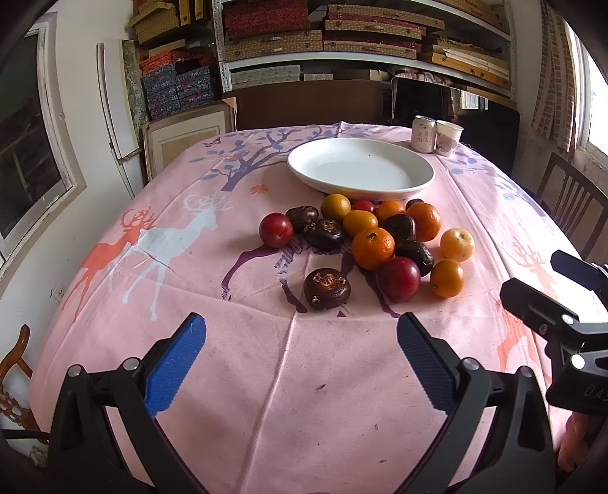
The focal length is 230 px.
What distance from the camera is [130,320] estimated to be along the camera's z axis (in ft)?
0.628

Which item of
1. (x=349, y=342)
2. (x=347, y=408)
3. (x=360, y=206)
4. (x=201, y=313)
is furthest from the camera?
(x=360, y=206)

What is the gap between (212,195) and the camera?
37.2 centimetres

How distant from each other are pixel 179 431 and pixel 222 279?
15.7 centimetres

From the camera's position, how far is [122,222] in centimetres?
31.9

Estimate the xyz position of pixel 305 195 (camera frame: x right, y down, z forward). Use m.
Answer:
(0.007, -0.082, 0.347)

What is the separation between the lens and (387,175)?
1.243ft

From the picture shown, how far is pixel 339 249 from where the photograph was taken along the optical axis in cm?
25.8

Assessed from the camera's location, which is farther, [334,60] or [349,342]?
[334,60]

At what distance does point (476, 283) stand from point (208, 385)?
0.274m

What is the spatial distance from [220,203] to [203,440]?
0.320 metres

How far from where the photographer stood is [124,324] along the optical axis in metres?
0.187

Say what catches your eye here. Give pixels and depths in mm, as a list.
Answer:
- white empty plate [361, 168]: 403 mm
- drink can [423, 134]: 461 mm
- paper cup [448, 138]: 437 mm

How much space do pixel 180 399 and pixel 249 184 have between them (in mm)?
339

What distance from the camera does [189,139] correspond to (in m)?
1.146

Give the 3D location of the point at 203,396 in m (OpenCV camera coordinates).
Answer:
(-0.074, 0.111, 0.140)

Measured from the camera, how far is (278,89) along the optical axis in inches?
41.35

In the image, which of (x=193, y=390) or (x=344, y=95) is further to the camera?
(x=344, y=95)
